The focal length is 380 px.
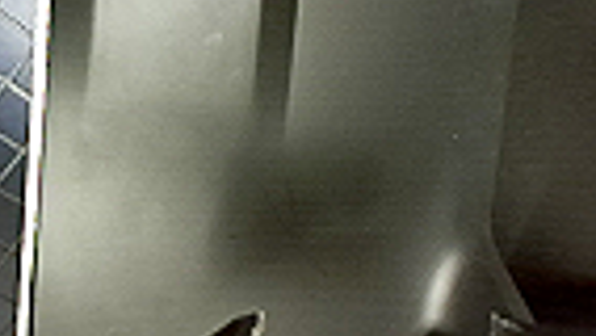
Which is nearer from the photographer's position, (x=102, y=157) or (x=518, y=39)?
(x=102, y=157)

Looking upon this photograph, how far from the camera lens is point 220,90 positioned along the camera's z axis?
0.168 m

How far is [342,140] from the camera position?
0.185m

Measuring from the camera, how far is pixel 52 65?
0.497 ft

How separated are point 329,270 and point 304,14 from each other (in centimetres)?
12.4

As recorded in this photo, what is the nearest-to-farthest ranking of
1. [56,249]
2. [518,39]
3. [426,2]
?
[56,249] → [426,2] → [518,39]

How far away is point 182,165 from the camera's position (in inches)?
6.57

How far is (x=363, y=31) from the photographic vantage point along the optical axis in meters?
0.185

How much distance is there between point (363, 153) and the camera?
7.41 inches

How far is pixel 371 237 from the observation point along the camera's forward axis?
0.190m

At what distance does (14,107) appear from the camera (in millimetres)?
407

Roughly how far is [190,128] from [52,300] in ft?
0.304

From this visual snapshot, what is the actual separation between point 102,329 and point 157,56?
12.0cm

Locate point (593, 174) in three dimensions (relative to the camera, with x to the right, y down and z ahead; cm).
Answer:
(21.2, 0.4, 26.3)

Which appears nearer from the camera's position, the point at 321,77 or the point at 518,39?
the point at 321,77

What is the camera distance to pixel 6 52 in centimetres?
39.5

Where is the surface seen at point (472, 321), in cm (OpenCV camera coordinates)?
(8.9, 7.8, 18.6)

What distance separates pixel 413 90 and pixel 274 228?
99 millimetres

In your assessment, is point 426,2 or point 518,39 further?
point 518,39

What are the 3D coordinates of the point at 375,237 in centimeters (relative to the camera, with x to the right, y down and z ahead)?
(4.0, 3.6, 19.1)

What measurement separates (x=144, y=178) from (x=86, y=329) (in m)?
0.070

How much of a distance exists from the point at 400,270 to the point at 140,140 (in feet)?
0.463

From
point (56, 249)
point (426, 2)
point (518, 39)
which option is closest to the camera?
point (56, 249)
